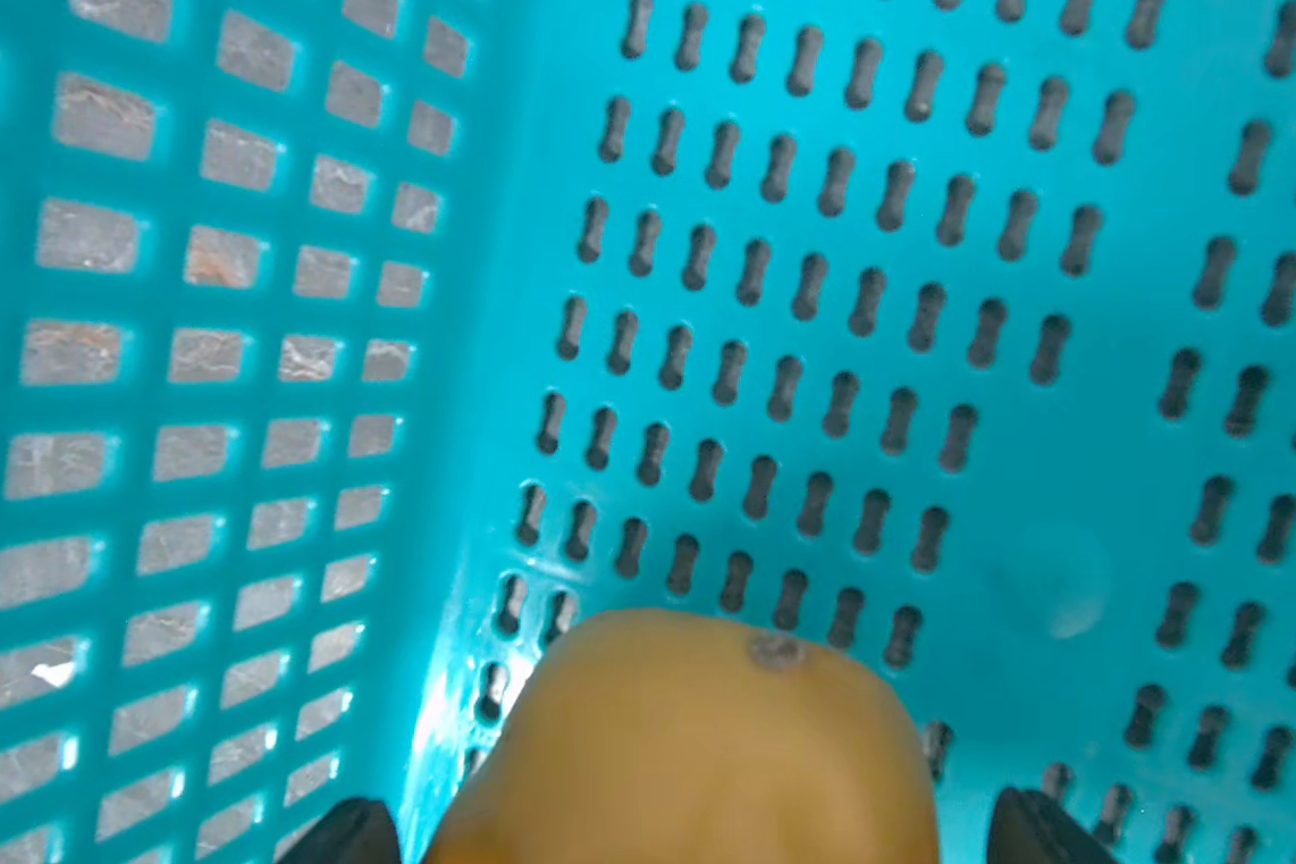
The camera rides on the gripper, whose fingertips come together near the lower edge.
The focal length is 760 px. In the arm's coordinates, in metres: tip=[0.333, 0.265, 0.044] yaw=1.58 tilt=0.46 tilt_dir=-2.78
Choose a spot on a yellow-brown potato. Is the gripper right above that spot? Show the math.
Yellow-brown potato: at (675, 841)
Spot straight below the gripper: (698, 831)
Error right in the image ≈ 0.000 m
Error up in the image ≈ 0.009 m
Image right, in the arm's axes = (cos(yaw), sin(yaw)) = (cos(1.58), sin(1.58)) = (-0.009, 1.000)
Image up, in the arm's axes = (-sin(yaw), cos(yaw)) = (-1.000, -0.009)
Move = error right × image right + error up × image up = 0.000 × (-0.009, 1.000) + 0.009 × (-1.000, -0.009) = (-0.009, 0.000) m
New position = tip + move = (0.333, 0.265) + (-0.009, 0.000) = (0.324, 0.265) m
Distance to move = √((-0.009)² + 0.000²) = 0.009 m
Lined up (within 0.02 m)? 0.009 < 0.02, so yes
